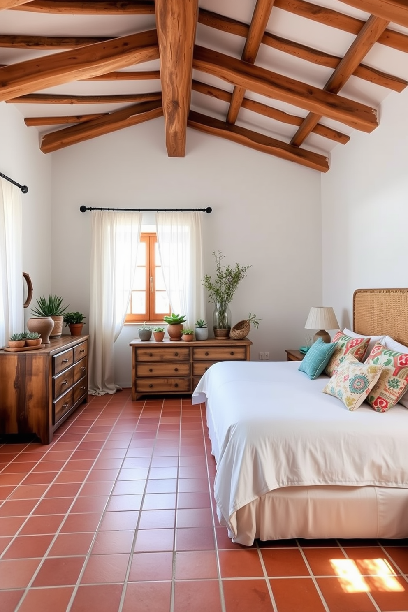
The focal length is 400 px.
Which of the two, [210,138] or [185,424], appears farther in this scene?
[210,138]

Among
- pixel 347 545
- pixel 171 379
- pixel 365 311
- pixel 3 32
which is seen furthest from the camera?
pixel 171 379

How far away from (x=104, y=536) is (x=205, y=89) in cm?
421

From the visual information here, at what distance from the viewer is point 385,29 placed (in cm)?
277

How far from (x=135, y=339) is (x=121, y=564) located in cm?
332

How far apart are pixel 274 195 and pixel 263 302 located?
4.59 ft

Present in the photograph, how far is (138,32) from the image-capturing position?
3223mm

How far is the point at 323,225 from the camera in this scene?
5.10 meters

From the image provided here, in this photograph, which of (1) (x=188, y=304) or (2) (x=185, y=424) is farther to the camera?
(1) (x=188, y=304)

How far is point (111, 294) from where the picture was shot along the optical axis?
15.9 ft

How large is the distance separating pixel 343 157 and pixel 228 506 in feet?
12.8

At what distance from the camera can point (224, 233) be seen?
5.11 m

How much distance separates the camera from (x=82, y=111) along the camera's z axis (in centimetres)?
444

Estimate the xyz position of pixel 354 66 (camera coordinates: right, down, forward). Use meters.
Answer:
(1.19, -1.90, 3.14)

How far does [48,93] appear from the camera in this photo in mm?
3949

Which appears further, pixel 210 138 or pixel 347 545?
pixel 210 138

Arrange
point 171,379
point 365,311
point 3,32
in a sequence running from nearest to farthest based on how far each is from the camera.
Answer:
point 3,32, point 365,311, point 171,379

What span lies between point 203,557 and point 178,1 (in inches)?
118

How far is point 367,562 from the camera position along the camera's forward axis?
5.97 ft

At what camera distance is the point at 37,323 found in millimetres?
3633

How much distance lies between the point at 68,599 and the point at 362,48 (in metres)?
3.77

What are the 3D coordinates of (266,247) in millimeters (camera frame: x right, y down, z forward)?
(808, -760, 5148)

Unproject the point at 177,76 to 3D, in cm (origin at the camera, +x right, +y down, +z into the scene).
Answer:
(-21, -182, 316)
